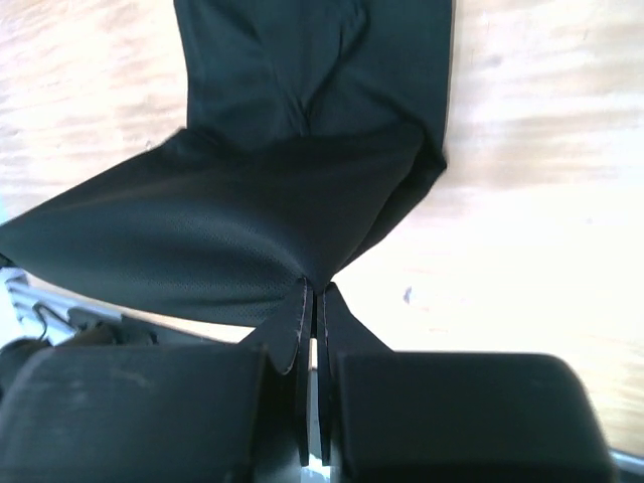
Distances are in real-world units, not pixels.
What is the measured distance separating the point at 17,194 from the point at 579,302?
69.8cm

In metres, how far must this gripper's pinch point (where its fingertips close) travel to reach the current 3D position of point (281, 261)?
0.017

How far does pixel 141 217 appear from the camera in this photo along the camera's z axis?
18.5cm

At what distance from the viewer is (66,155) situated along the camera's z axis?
18.60 inches

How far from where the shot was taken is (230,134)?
0.324 m

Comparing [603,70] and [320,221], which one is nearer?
[320,221]

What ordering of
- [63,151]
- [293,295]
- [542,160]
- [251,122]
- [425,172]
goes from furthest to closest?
[63,151] > [251,122] > [425,172] > [542,160] > [293,295]

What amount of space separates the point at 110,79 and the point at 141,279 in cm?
30.3

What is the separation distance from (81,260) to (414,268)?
0.686ft

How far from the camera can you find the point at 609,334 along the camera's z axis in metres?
0.236

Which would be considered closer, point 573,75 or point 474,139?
point 573,75

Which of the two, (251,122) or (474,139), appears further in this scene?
(251,122)

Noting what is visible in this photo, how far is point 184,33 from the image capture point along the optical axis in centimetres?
32.0

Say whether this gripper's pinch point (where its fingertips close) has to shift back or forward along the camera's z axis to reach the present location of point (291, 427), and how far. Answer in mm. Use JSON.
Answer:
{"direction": "back", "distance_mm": 91}

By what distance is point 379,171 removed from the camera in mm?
219

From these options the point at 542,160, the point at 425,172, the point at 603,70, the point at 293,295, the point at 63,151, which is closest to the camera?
the point at 293,295

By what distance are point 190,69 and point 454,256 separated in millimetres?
261

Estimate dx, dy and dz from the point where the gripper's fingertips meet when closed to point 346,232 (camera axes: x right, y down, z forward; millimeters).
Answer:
(12, -21, 15)

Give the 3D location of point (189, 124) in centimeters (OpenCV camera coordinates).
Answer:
(-11.8, -10.3, 34.7)

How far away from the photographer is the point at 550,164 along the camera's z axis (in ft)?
0.732

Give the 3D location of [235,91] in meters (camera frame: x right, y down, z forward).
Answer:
(-0.070, -0.119, 0.312)

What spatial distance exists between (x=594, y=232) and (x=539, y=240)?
1.11 inches

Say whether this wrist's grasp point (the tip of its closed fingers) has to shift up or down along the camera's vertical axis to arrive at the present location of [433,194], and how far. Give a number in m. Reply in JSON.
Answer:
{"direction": "up", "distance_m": 0.049}

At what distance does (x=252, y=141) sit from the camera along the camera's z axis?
31.4 cm

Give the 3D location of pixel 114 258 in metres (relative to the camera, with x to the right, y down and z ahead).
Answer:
(-0.100, 0.008, 0.188)

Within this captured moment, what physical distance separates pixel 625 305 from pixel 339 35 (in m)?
0.239

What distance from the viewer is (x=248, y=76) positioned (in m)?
0.303
